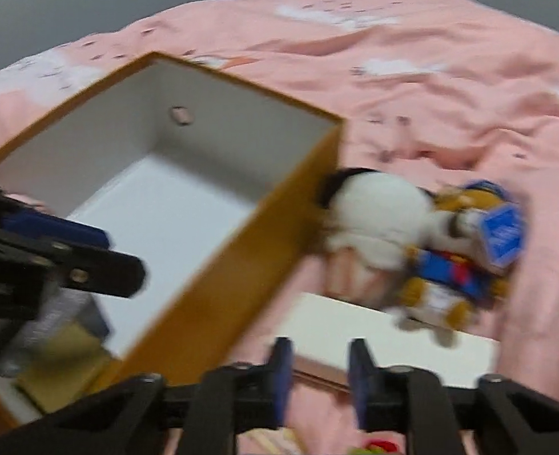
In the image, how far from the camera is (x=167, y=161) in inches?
18.10

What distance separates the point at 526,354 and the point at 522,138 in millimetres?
347

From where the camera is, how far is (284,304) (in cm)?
34.1

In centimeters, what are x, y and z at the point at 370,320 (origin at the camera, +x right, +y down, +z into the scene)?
(6.5, 6.7, 30.1)

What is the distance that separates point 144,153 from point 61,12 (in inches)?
51.65

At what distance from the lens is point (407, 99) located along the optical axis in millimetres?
517

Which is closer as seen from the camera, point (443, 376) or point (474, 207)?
point (443, 376)

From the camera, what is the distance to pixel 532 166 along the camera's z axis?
448 mm

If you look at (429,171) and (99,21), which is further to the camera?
(99,21)

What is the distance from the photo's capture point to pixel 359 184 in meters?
0.337

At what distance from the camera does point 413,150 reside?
449mm

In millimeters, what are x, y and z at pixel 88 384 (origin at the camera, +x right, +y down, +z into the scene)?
(-120, 94, 233)

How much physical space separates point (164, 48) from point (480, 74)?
49.8cm

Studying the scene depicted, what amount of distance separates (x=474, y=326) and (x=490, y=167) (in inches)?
9.67

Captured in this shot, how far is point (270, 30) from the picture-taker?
2.184 feet

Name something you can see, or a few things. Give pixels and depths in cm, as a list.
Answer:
- flat white box (386,342): 28.4 cm
- white plush (375,222): 32.4 cm
- tan block (61,371): 23.5 cm
- grey packet (61,314): 26.2 cm

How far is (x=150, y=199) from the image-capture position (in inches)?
16.51
